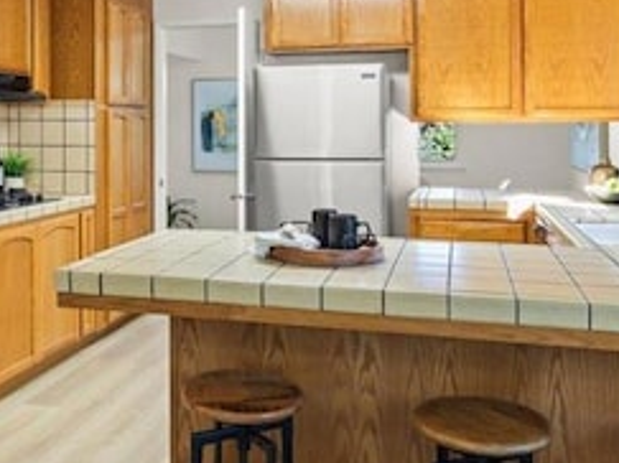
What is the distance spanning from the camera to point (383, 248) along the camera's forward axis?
2.49m

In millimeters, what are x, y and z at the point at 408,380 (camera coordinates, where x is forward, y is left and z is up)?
(2265, -253, -389)

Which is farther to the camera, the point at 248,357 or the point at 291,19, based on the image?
the point at 291,19

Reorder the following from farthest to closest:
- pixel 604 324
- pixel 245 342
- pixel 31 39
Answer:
pixel 31 39
pixel 245 342
pixel 604 324

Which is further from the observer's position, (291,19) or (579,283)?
(291,19)

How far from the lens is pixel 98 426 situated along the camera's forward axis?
135 inches

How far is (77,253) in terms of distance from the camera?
4.24 m

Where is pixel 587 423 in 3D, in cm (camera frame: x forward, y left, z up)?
(220, -68, -47)

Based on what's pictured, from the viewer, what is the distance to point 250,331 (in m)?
2.30

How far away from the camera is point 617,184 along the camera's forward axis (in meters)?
4.21

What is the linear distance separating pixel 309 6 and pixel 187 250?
257cm

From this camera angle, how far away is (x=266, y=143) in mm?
4384

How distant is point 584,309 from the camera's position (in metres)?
1.83

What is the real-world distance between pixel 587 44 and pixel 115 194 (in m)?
2.75

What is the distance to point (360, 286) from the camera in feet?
6.36

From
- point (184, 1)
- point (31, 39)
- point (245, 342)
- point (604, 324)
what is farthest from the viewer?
point (184, 1)

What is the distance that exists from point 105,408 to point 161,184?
6.36 ft

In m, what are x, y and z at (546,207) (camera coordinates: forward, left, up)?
(4.09, -1.14, 0.14)

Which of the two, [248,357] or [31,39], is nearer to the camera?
[248,357]

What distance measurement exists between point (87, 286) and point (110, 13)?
2.78 m

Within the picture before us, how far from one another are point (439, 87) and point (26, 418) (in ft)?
8.95

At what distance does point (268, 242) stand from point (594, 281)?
2.76 ft

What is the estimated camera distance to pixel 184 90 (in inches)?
282
